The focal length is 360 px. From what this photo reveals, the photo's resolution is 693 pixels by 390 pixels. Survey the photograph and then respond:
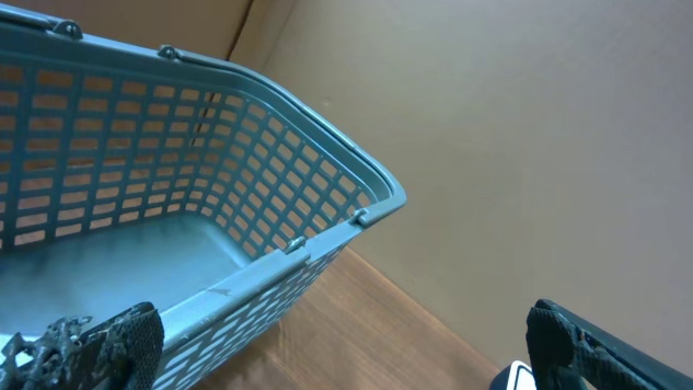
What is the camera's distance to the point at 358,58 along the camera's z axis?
719 mm

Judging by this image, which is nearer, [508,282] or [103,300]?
[103,300]

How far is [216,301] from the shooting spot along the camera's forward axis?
0.162 metres

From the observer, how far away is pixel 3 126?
0.960ft

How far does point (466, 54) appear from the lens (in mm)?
643

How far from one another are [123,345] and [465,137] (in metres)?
0.675

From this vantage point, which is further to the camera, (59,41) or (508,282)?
(508,282)

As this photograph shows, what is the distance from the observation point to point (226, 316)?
6.52 inches

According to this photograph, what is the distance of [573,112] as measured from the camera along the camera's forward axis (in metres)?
0.601

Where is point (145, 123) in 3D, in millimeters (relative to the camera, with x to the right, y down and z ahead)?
(-235, -84, 414)

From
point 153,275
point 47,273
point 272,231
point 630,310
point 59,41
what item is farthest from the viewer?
point 630,310

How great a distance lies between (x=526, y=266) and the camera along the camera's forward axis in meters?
0.688

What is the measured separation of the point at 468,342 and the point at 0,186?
2.610ft

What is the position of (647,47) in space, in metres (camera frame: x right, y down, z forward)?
(0.469, -0.230, 0.547)

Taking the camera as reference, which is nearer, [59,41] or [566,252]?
[59,41]

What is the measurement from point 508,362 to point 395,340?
0.287 metres

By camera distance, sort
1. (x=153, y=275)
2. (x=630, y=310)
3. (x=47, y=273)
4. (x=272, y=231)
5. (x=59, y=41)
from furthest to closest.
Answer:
(x=630, y=310) > (x=272, y=231) > (x=153, y=275) > (x=47, y=273) > (x=59, y=41)

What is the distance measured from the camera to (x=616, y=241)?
619 millimetres

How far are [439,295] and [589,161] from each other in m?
0.387

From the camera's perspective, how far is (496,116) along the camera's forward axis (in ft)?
2.125

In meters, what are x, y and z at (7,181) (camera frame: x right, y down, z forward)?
(-0.307, -0.012, 0.319)

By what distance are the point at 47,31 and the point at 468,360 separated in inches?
31.36

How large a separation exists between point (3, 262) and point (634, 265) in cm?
89.0
